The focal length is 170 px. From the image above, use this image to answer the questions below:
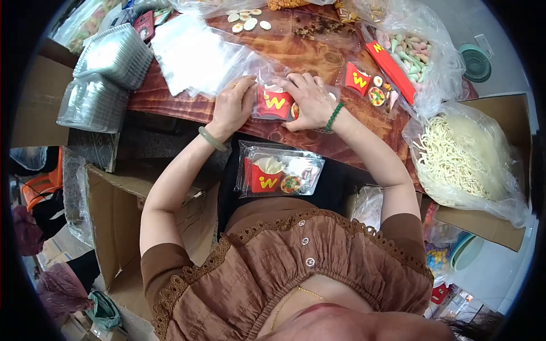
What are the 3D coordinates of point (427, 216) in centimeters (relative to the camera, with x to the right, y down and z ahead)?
(116.7, 33.3, 94.7)

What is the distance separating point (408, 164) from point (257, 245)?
51.5 centimetres

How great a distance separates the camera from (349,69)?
1.195 ft

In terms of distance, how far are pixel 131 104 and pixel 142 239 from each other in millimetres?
373

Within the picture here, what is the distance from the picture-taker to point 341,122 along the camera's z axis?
302 mm

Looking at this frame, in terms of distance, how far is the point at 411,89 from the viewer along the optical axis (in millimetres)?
385

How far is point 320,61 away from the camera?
376 millimetres

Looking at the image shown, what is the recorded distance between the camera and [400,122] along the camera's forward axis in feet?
1.388

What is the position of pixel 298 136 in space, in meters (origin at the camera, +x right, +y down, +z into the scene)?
(0.049, -0.087, 0.393)

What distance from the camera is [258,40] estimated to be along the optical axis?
1.157 feet

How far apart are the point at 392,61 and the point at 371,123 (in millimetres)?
238

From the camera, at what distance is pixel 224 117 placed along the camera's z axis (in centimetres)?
28.7

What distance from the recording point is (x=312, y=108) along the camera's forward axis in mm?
314

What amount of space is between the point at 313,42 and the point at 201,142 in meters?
0.390

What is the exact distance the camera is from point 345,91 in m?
0.392

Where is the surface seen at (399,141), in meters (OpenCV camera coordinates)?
(0.372, -0.100, 0.432)

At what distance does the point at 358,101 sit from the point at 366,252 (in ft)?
1.242
